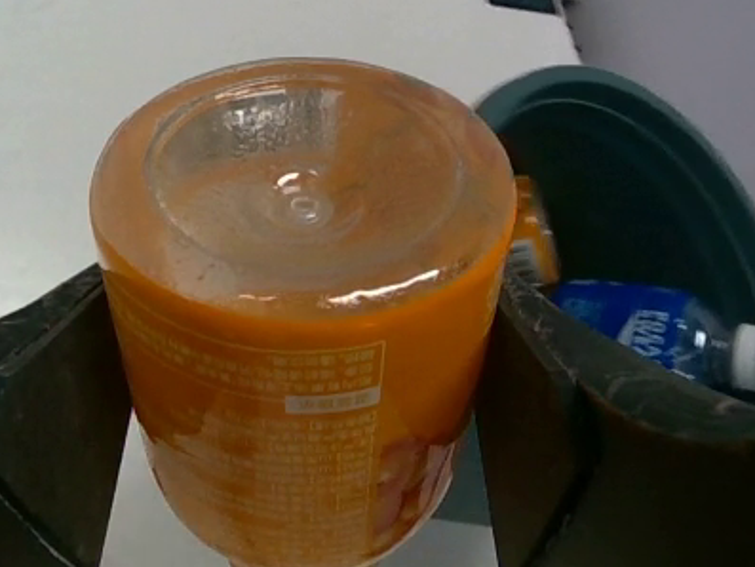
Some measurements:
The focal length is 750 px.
In normalised coordinates running from -1 at the right edge to +1 at the left edge, is the white barcode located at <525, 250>'s horizontal coordinate negative or positive? Answer: negative
A helper must lay a rope straight from the camera to one object. Which requires the shortest rope, the white barcode or the orange bottle located at <305, 215>? Answer: the orange bottle
Starting from the centre of the picture, which direction leads toward the white barcode, left or right? Answer: right
With one ping from a sonar on the camera, would it pick up the echo off the orange bottle located at <305, 215> after the one off the white barcode? Answer: no
